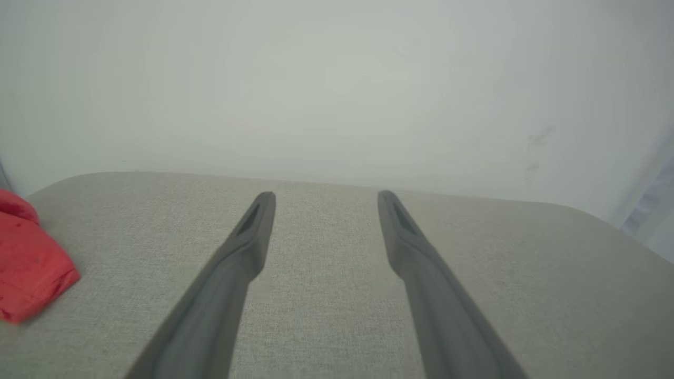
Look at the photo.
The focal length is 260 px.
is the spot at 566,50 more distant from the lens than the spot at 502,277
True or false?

true

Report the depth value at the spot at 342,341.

21.9 centimetres

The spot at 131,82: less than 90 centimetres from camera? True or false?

true

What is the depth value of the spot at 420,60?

58.6 centimetres

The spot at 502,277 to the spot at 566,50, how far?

64.1 centimetres

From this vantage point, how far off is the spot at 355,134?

64.9 centimetres

